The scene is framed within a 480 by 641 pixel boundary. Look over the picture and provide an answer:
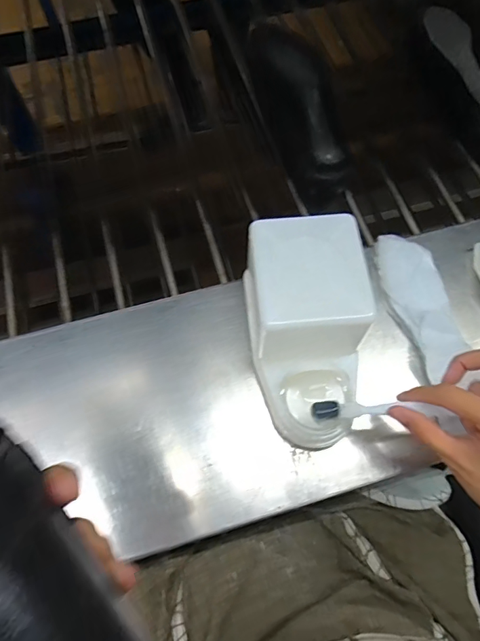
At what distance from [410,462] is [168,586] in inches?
10.44

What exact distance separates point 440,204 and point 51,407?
21.96 inches

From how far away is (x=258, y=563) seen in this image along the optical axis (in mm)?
462

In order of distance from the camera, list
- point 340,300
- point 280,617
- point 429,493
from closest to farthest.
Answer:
1. point 340,300
2. point 280,617
3. point 429,493

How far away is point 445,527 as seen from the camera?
495 mm

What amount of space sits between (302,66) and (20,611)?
2.034 ft

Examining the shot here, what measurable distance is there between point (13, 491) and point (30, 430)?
0.898ft

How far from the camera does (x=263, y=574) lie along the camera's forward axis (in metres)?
0.46

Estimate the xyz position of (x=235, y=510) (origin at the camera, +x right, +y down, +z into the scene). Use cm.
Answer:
(-0.5, 21.1, 47.5)

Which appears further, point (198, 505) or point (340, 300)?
point (198, 505)

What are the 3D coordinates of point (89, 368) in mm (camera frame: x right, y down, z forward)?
(-161, 51, 456)

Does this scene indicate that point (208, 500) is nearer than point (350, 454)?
No

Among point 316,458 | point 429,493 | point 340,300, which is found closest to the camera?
point 340,300

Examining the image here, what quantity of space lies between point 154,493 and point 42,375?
0.575ft

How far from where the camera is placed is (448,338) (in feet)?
1.40

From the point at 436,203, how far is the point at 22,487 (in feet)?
2.00

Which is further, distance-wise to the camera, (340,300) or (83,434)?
(83,434)

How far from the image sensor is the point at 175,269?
0.81 m

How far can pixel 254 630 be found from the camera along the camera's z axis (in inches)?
16.99

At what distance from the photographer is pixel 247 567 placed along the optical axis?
1.504 feet

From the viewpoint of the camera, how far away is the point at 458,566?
471 mm

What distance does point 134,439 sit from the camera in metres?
0.47

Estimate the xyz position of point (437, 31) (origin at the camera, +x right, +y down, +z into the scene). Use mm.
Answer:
(281, -410, 607)
